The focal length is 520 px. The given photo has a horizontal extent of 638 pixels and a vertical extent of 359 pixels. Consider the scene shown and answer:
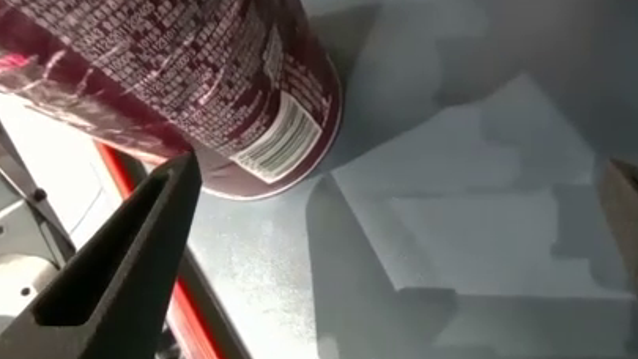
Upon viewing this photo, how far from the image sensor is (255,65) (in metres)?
0.131

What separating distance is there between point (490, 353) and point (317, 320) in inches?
2.30

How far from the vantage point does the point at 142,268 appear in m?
0.091

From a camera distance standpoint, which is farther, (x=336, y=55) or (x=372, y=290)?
(x=336, y=55)

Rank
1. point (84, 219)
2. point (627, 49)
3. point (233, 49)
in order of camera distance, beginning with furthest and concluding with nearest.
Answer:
point (84, 219)
point (627, 49)
point (233, 49)

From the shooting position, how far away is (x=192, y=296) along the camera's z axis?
18.3 centimetres

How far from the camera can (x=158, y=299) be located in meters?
0.099

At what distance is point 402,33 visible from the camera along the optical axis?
0.192 metres

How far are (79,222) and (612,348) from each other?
1.291ft

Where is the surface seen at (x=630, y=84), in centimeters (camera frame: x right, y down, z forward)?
(10.7, -3.3, 16.7)

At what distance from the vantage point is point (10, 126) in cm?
45.0

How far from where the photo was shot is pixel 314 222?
18.4 centimetres

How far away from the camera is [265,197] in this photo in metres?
0.189

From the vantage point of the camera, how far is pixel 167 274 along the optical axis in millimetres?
104

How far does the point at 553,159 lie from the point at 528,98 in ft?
0.077

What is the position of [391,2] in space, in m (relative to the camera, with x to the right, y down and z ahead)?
(0.028, -0.068, 0.196)

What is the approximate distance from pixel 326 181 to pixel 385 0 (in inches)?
2.90

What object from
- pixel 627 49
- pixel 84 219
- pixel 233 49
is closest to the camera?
pixel 233 49

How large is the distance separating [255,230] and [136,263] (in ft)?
0.330

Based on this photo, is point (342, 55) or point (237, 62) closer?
point (237, 62)

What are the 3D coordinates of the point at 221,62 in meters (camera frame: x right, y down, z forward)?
(-0.021, -0.026, 0.117)

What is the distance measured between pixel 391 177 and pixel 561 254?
0.062 metres

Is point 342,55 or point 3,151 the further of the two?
point 3,151
